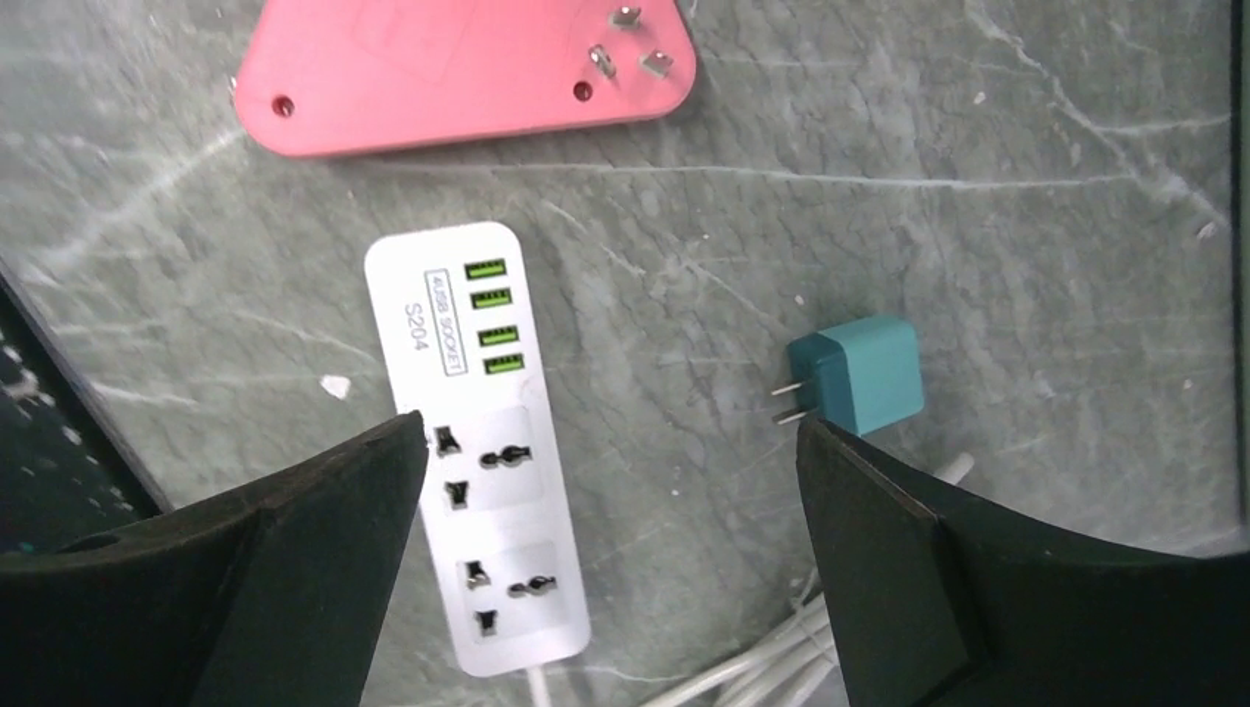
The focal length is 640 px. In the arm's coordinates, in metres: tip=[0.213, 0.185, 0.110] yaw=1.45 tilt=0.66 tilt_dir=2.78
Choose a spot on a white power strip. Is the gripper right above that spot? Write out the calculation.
White power strip: pixel (448, 290)
Where the gripper would land: (575, 339)
Gap right in the picture ~ -0.043 m
Gap up in the picture ~ 0.024 m
Picture right, in the arm's axes = (cos(yaw), sin(yaw)) = (cos(1.45), sin(1.45)) = (0.121, 0.993)
Picture up, in the arm's axes = (-sin(yaw), cos(yaw)) = (-0.993, 0.121)
Move = gap right * picture right + gap up * picture up = -0.043 * (0.121, 0.993) + 0.024 * (-0.993, 0.121) = (-0.029, -0.040) m
Goal = tip + move = (0.213, 0.185) + (-0.029, -0.040) = (0.184, 0.145) m
Length of the move = sqrt((-0.029)**2 + (-0.040)**2) = 0.049 m
Lined up (within 0.02 m)? 0.049 >= 0.02, so no
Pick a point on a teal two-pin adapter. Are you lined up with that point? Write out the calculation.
Teal two-pin adapter: pixel (857, 386)
Where the gripper would land: (575, 339)
Gap right in the picture ~ 0.106 m
Gap up in the picture ~ -0.018 m
Picture right, in the arm's axes = (cos(yaw), sin(yaw)) = (cos(1.45), sin(1.45)) = (0.121, 0.993)
Picture up, in the arm's axes = (-sin(yaw), cos(yaw)) = (-0.993, 0.121)
Move = gap right * picture right + gap up * picture up = 0.106 * (0.121, 0.993) + (-0.018) * (-0.993, 0.121) = (0.031, 0.103) m
Goal = tip + move = (0.213, 0.185) + (0.031, 0.103) = (0.244, 0.288) m
Length of the move = sqrt(0.031**2 + 0.103**2) = 0.108 m
Lined up (within 0.02 m)? 0.108 >= 0.02, so no
